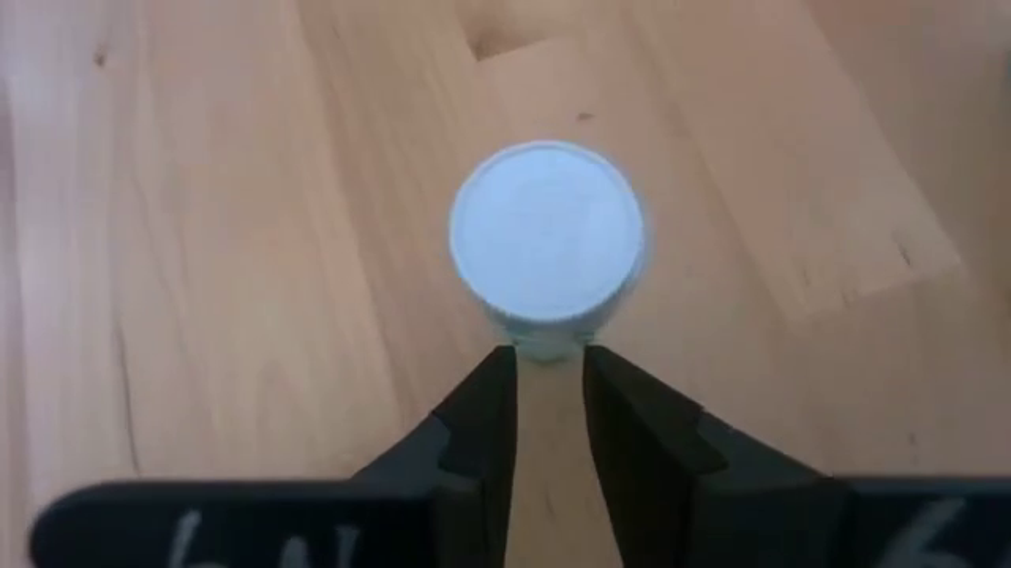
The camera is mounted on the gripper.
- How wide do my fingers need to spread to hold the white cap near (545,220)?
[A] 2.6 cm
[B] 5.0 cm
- [A]
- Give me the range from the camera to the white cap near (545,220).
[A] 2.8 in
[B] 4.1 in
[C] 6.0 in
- [A]
